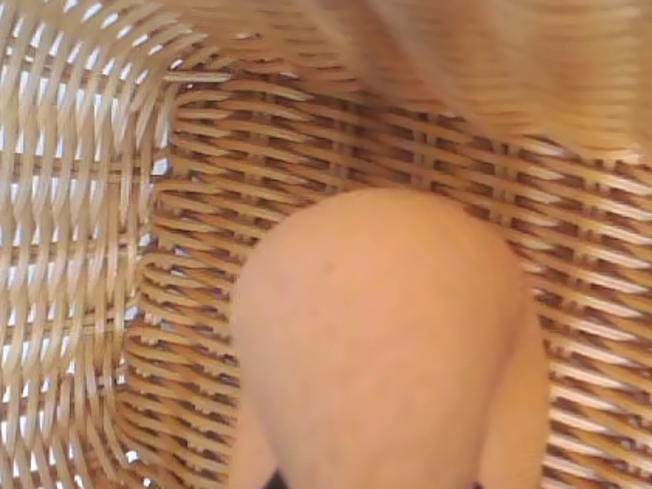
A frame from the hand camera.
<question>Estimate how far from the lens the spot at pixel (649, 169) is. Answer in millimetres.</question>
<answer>161 millimetres.</answer>
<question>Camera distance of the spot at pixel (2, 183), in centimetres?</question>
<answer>19.6 centimetres.</answer>
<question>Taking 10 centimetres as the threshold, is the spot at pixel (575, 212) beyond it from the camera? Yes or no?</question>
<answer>Yes.</answer>
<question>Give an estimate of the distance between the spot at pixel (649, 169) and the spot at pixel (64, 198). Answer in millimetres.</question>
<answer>140 millimetres.</answer>
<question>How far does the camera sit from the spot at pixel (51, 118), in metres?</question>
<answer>0.199 metres.</answer>
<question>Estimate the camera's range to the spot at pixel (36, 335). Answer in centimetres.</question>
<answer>21.2 centimetres.</answer>
